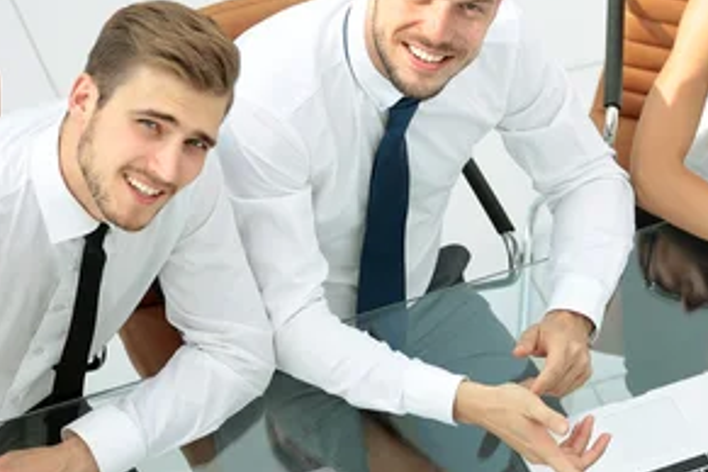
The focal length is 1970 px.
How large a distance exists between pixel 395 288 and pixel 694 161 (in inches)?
26.2

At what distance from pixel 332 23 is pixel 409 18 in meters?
0.20

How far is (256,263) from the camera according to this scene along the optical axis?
9.45 ft

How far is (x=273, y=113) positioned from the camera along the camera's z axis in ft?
9.35

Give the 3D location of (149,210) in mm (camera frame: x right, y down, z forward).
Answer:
(-263, -33, 2545)

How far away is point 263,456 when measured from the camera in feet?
8.99

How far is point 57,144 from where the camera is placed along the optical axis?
259 cm

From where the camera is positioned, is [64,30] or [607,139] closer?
[607,139]

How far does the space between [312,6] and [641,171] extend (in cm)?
63

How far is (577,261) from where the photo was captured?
119 inches

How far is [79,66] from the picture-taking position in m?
4.30

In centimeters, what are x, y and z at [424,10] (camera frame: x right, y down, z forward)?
(10, -31, 274)

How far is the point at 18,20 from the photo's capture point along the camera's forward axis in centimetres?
437

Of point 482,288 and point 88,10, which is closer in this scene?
point 482,288

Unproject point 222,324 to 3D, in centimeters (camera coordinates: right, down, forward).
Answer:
(-18, 12, 278)

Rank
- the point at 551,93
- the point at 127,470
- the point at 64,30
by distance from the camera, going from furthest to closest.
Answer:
the point at 64,30 > the point at 551,93 > the point at 127,470

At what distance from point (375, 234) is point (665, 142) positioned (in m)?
0.52

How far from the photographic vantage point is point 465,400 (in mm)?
2765

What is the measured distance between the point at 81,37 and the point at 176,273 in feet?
5.49

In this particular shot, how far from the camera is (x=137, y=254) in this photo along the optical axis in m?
2.73

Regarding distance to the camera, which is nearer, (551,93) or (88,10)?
(551,93)

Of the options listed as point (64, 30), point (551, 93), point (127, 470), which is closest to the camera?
point (127, 470)

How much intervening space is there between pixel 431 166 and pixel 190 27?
687mm
